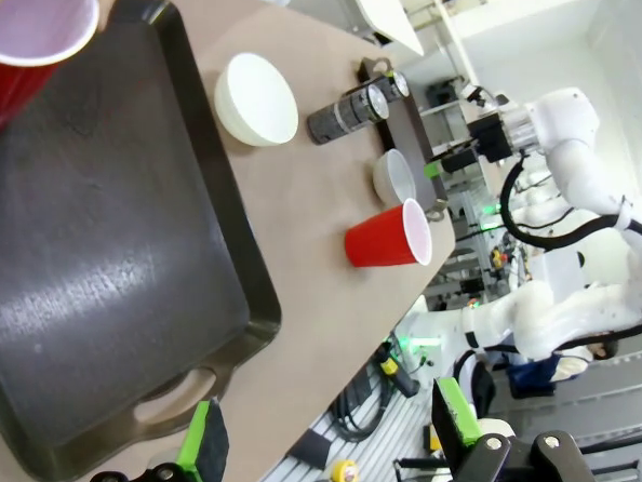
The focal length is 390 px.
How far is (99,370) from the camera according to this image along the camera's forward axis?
246 mm

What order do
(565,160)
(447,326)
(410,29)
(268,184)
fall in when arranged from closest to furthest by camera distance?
(268,184), (565,160), (447,326), (410,29)

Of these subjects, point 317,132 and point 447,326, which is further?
point 447,326

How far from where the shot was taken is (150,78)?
340 millimetres

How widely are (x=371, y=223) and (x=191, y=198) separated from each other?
280 mm

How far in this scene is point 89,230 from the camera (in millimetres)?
264

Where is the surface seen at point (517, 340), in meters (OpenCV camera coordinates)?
(0.467, 0.235, 0.832)

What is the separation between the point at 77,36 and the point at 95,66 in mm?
145

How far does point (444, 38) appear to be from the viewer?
3.43 metres

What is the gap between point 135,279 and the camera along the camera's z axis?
292 millimetres

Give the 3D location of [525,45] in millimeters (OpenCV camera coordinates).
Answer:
(2272, -2157, 3553)

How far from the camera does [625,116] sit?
327.9 cm

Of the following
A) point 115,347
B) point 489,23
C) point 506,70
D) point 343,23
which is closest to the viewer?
point 115,347

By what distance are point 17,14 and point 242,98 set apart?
0.24m

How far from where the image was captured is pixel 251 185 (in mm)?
437

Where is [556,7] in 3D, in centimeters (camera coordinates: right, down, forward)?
(228.3, -226.3, 281.9)

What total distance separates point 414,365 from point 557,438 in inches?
37.42

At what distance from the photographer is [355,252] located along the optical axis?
0.57 m

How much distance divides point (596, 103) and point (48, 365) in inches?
191.68

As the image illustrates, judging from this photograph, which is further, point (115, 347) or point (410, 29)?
point (410, 29)

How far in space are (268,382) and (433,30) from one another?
4.01 metres

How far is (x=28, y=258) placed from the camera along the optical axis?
0.22 metres
